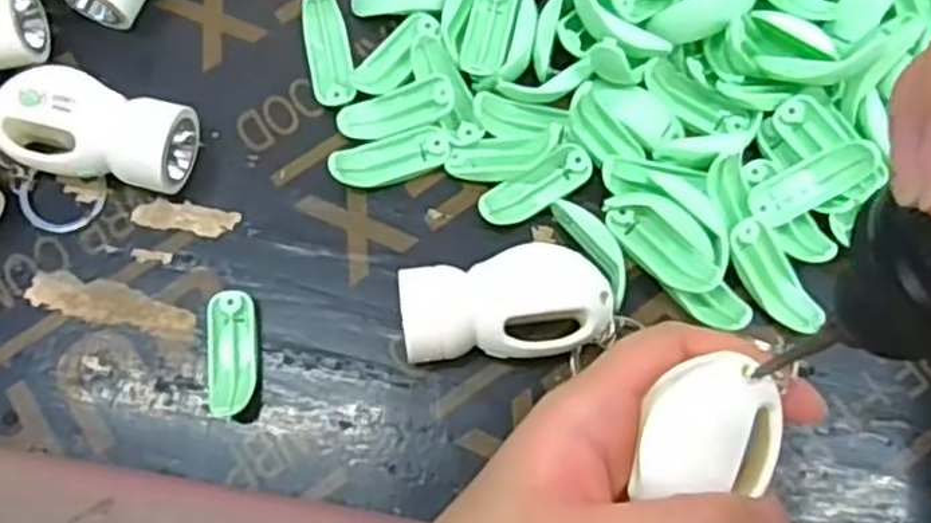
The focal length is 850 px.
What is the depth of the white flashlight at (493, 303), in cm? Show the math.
Endpoints: (401, 321), (613, 294)
Actual size ≈ 6.9 cm
Size in pixels = sqrt((613 - 401)^2 + (321 - 294)^2) = 214 px
Distance = focal length * actual size / size in pixels = 850 * 6.9 / 214 = 27.4 cm
